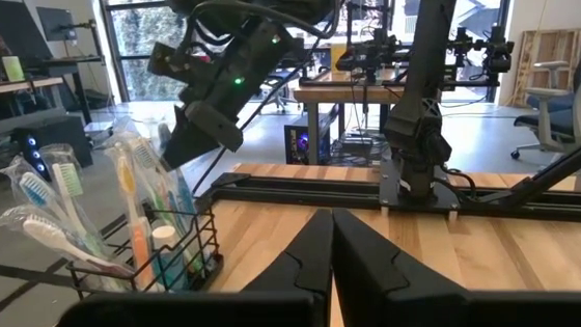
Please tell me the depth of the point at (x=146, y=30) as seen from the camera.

486.4cm

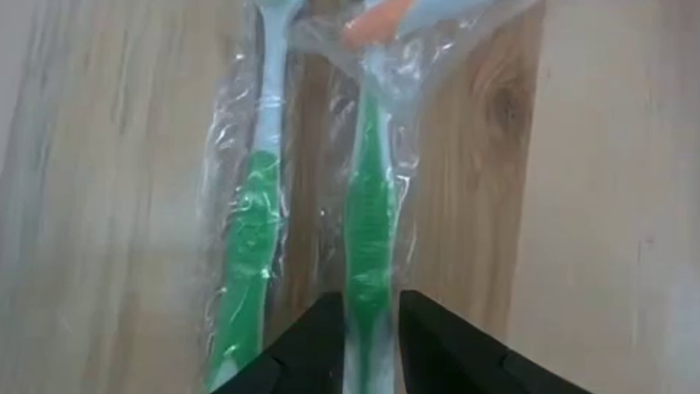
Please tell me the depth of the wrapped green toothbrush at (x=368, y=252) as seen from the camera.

11.1cm

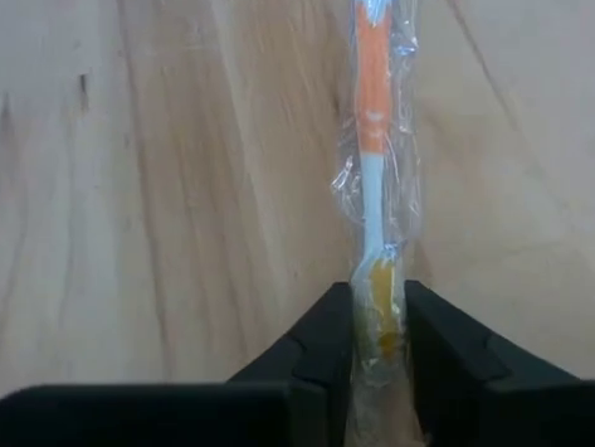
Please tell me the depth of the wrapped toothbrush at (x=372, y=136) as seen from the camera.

12.5cm

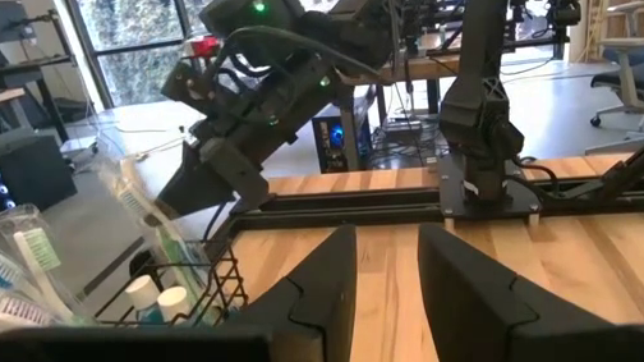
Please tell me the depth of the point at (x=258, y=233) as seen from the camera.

61.9cm

